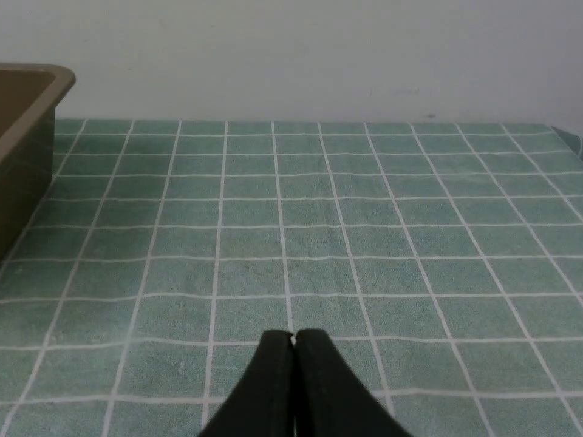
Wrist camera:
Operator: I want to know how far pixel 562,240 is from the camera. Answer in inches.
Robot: That's 16.9 in.
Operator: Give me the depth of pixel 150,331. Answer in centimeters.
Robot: 32.8 cm or so.
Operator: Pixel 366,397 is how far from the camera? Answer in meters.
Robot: 0.087 m.
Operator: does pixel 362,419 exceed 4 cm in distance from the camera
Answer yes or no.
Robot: yes
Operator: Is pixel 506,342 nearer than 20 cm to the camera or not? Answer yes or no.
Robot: no
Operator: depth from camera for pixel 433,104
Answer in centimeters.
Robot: 59.8 cm.
